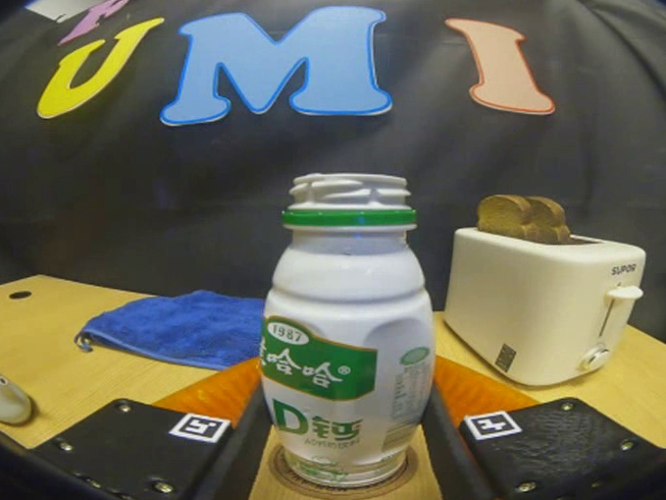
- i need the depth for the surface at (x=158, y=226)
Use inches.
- ~16.1 in
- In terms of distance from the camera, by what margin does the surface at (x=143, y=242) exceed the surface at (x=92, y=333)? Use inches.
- ~7.3 in
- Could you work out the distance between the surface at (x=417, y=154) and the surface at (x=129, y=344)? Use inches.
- ~17.5 in
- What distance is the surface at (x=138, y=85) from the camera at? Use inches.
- ~13.0 in
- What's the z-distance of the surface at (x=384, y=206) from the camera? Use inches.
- ~3.3 in
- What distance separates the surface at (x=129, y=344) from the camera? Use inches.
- ~9.5 in
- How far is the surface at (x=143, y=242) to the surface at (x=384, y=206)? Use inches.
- ~18.4 in
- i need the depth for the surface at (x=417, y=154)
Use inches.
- ~15.0 in
